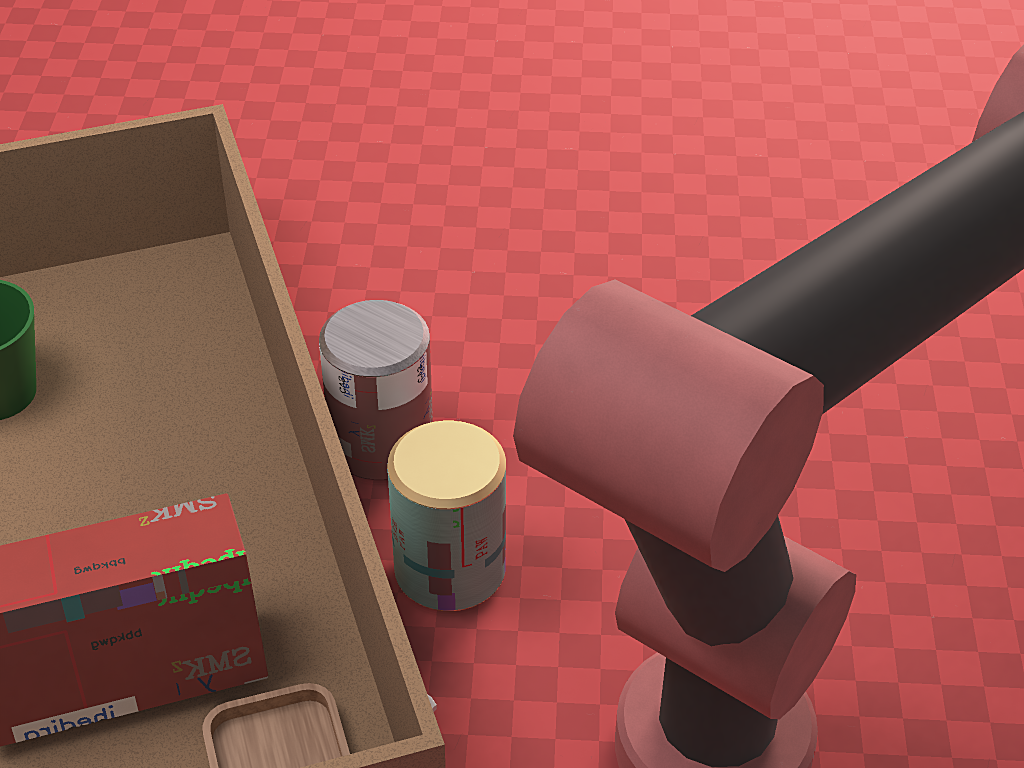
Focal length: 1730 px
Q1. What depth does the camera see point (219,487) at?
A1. 1202 mm.

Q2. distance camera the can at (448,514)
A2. 1058 mm.

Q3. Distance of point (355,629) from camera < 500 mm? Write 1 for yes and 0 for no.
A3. 0

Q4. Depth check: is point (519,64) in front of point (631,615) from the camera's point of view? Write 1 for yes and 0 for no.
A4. 0

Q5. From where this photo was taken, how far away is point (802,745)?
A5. 1019 mm.

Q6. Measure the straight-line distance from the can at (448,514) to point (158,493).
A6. 249 mm.

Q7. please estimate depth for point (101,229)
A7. 1354 mm.

